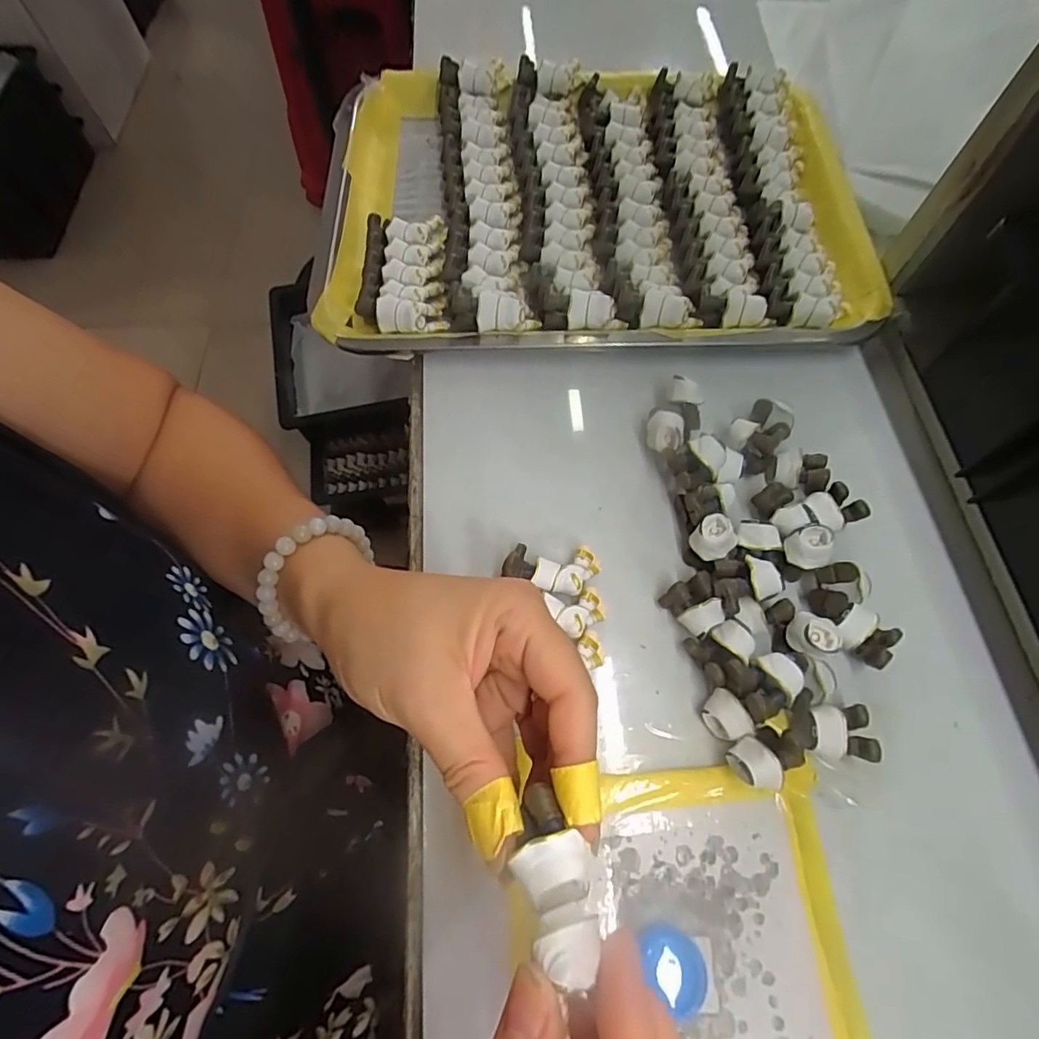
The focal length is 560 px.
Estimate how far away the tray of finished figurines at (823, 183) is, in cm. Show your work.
Edges: (312, 270), (883, 267)
Physical size ≈ 37.8 cm
Size in pixels = sqrt((883 - 312)^2 + (270 - 267)^2) = 571 px
Distance = focal length * physical size / size in pixels = 560 * 37.8 / 571 = 37.1 cm
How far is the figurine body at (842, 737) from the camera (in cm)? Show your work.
Edges: (812, 748), (882, 748)
Physical size ≈ 3.1 cm
Size in pixels = 882 - 812 = 70 px
Distance = focal length * physical size / size in pixels = 560 * 3.1 / 70 = 24.8 cm
